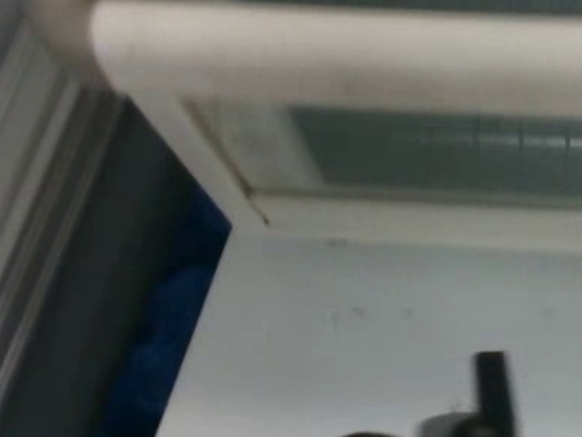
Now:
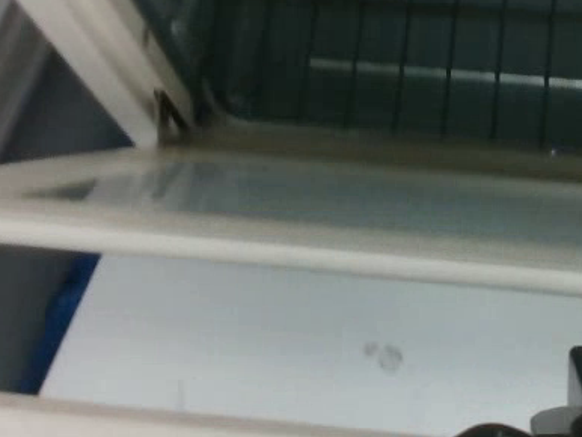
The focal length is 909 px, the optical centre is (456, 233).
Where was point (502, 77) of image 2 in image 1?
[573, 142]
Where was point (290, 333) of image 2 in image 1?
[382, 395]
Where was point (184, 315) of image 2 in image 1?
[282, 381]
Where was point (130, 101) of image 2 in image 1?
[236, 191]
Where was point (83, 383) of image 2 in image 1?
out of view
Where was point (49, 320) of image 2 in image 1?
[126, 373]
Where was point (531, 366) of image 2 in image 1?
out of view
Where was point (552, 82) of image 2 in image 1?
out of view
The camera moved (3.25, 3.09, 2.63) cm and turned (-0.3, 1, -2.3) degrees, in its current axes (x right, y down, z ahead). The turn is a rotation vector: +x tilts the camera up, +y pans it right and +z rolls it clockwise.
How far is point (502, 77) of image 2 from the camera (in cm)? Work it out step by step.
Same point in image 1: (573, 142)
Lens distortion: small
Without the rotation = (573, 142) rotated by (0.3, -1, 2.3) degrees = (561, 142)
Parallax in y = 142 - 77 = 65 px
Pixels from centre = 142 - 233 = -91 px
Depth = (focal length * move down - pixels from centre * move ahead) / parallax = (909 * 3.09 - (-91) * 2.63) / 65 = (2808.81 - (-239.33)) / 65 = 3048.14 / 65 = 46.9 cm
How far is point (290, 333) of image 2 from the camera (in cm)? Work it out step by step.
Same point in image 1: (382, 395)
Lens distortion: small
Without the rotation = (382, 395) rotated by (0.3, -1, 2.3) degrees = (360, 387)
Parallax in x = 360 - 290 = 70 px
Pixels from centre = 360 - 456 = -96 px
Depth = (focal length * move right - pixels from centre * move ahead) / parallax = (909 * 3.25 - (-96) * 2.63) / 70 = (2954.25 - (-252.48)) / 70 = 3206.73 / 70 = 45.8 cm
